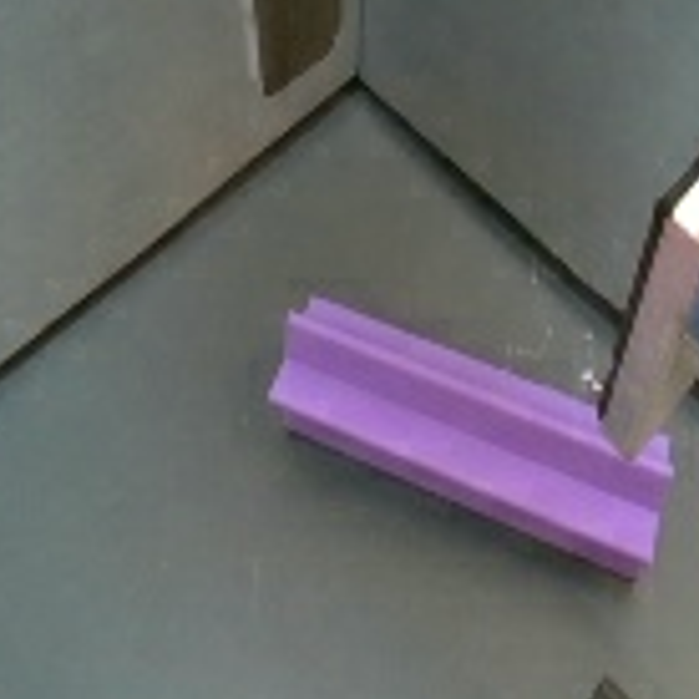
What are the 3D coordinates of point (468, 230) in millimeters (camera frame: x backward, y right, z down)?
(-387, 59, -44)

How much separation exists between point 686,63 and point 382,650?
0.736 feet

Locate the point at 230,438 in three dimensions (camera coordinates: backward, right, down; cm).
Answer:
(-33.7, -5.0, 2.8)

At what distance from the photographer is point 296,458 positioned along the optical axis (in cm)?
33.1

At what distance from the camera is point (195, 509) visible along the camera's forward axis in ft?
1.057

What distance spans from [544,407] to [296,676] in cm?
11.8

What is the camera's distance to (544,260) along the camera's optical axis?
0.375 metres

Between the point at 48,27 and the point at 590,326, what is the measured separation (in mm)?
260

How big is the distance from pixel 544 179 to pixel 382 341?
11.7 cm

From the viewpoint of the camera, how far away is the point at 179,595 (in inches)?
12.01

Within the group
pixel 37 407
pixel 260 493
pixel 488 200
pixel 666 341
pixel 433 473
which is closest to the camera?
pixel 666 341

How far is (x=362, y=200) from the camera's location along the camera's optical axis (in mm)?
399

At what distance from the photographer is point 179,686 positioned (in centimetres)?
28.9

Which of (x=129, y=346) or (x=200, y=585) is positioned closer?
(x=200, y=585)

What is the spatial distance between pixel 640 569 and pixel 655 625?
0.026m

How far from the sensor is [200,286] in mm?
377

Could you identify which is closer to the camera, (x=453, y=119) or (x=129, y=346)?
(x=129, y=346)

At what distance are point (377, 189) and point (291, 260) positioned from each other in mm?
55

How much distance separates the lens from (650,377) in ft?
0.416

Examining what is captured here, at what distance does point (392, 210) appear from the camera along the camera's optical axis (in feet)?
1.296

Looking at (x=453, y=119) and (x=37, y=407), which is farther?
(x=453, y=119)

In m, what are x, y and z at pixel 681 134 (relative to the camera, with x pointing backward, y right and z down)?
(-0.334, 0.143, -0.070)

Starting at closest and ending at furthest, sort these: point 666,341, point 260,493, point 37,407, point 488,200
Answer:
point 666,341
point 260,493
point 37,407
point 488,200
